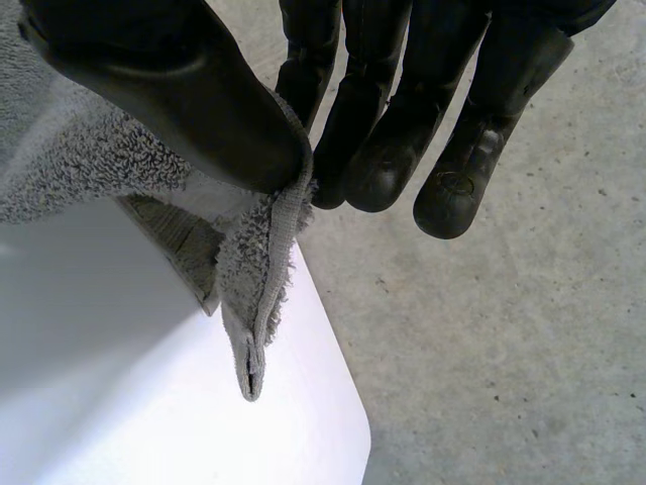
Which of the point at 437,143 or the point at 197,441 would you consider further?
the point at 437,143

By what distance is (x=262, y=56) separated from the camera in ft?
2.172

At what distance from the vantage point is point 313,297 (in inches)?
25.43

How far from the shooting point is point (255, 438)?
37.7 centimetres

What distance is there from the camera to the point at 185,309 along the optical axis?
1.126ft

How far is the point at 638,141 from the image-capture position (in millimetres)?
532

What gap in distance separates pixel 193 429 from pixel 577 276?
545mm

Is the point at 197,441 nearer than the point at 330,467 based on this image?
Yes

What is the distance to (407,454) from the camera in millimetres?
664

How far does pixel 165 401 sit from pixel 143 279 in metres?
0.093

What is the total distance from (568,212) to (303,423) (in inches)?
18.23

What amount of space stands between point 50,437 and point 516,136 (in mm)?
613

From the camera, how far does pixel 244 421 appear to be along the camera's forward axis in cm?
37.0

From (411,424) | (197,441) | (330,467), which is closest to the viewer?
(197,441)

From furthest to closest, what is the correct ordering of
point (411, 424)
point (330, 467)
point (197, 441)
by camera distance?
point (411, 424) → point (330, 467) → point (197, 441)

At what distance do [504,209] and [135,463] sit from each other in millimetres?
546

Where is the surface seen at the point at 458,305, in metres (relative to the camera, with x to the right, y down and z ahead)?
(0.216, 0.103, 0.617)

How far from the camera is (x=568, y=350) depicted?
1.903 feet

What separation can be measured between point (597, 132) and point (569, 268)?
19.1 centimetres

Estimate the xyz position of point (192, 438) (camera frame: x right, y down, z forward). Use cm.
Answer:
(-9.7, 15.2, 30.2)

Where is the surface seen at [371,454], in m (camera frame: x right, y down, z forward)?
(0.090, 0.370, 0.681)

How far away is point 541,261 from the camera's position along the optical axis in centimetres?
57.8
